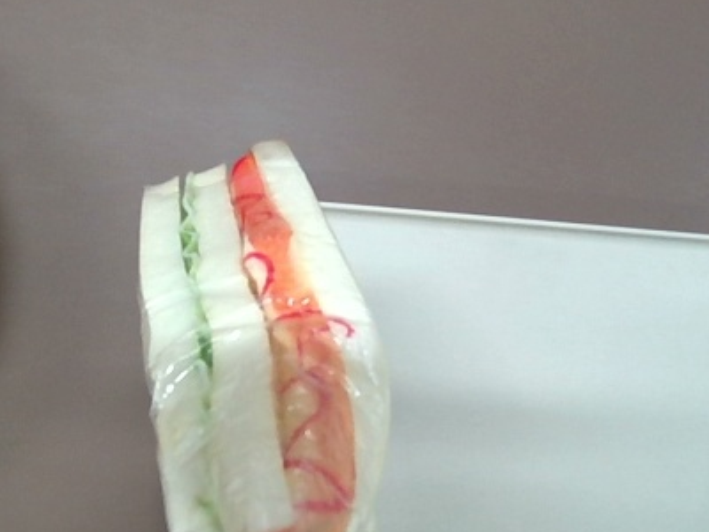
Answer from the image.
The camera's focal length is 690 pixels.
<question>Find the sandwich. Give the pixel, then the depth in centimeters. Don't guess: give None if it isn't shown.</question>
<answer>(264, 371), 13.6 centimeters</answer>
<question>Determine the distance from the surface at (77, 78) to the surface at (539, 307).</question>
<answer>31.3 centimeters.</answer>
